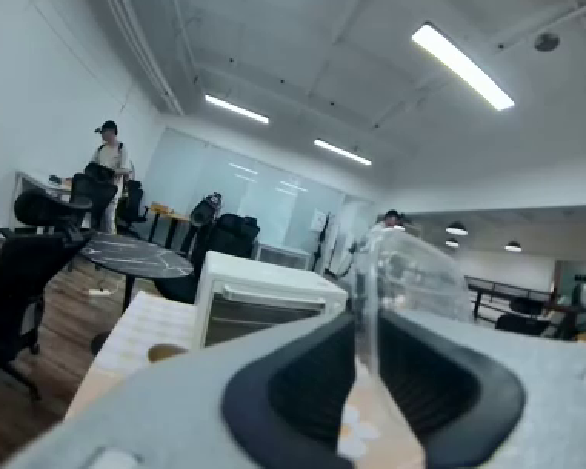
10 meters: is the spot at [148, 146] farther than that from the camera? nope
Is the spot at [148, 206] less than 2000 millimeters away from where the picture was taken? nope
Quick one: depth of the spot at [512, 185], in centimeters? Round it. It's about 213 centimeters away.
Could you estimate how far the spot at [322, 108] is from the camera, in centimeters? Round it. I'd say 406 centimeters.
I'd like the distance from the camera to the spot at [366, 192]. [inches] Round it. Its depth is about 210 inches.
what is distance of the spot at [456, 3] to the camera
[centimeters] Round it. The depth is 117 centimeters.
